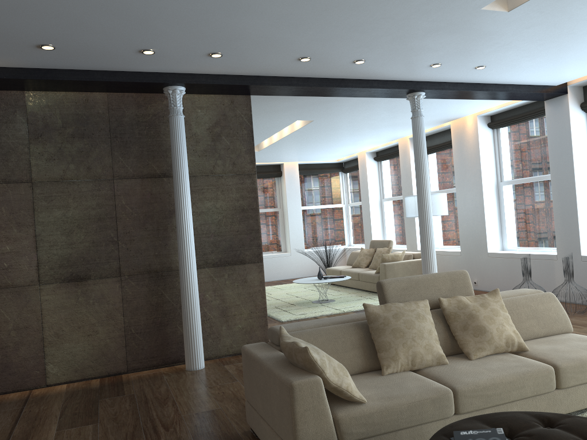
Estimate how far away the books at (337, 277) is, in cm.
897.7
